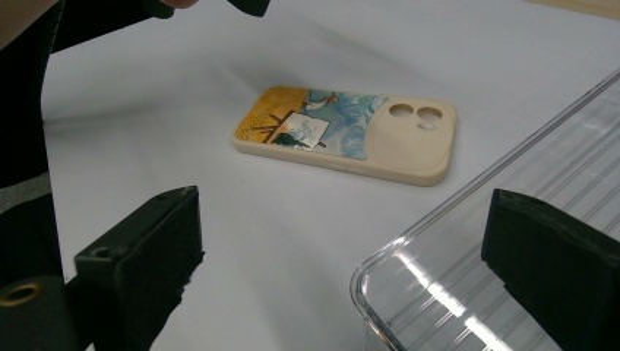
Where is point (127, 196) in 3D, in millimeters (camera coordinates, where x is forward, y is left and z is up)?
(250, 143, -17)

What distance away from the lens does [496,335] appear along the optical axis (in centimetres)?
14.5

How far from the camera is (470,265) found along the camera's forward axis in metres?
0.168

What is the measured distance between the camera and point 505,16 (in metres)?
0.313

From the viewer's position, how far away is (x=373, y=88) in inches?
10.97

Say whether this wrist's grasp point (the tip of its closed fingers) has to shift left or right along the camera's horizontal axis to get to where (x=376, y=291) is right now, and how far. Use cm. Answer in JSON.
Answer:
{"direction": "right", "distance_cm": 2.7}

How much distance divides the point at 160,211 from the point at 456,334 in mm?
145

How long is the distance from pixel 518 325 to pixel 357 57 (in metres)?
0.256

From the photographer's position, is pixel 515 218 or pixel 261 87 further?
pixel 261 87

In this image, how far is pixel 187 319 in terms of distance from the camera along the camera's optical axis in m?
0.178

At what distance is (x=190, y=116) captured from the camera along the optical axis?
0.305 m

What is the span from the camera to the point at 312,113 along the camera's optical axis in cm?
25.4

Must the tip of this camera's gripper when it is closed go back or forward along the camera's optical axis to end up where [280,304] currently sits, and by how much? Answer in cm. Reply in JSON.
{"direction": "forward", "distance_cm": 6.2}

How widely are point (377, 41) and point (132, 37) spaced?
1.182 ft

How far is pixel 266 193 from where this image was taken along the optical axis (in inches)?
8.89

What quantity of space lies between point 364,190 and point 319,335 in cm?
9.3

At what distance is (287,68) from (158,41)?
0.223 m

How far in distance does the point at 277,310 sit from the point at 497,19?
0.336 metres

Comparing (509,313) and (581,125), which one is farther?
(581,125)

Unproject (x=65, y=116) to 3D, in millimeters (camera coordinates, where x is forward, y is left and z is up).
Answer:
(350, 271, 65)

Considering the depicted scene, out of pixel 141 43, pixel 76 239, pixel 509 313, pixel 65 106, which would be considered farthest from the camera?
pixel 141 43

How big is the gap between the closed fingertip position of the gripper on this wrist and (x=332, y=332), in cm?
8.7

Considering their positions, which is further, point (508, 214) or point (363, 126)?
point (363, 126)

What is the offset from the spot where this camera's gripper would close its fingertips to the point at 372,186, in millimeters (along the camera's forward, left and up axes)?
(100, -33, -1)

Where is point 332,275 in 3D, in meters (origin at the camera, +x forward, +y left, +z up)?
(0.179, -0.013, -0.057)

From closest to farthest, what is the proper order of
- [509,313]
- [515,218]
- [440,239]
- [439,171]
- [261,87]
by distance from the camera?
1. [515,218]
2. [509,313]
3. [440,239]
4. [439,171]
5. [261,87]

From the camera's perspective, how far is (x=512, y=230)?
0.073 meters
